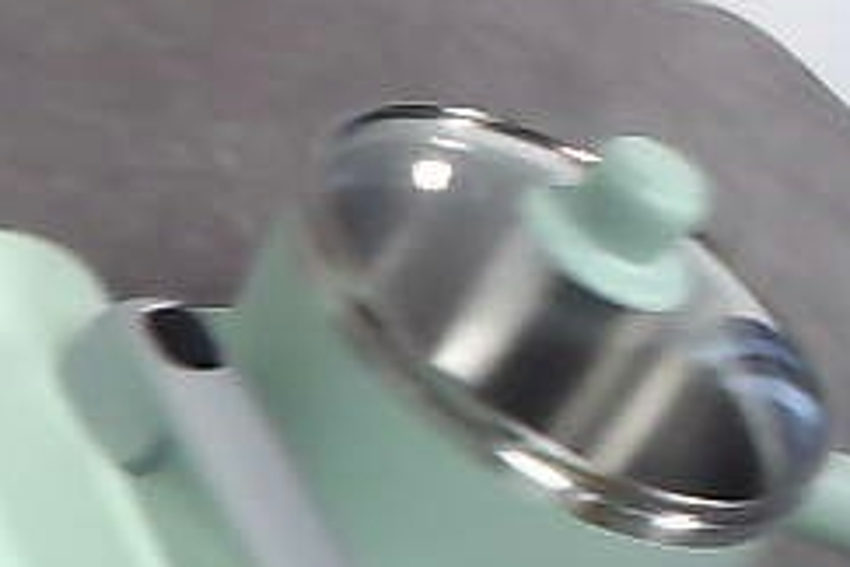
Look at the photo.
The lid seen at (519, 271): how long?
Roughly 5.9 in
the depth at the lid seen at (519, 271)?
Roughly 16.2 in
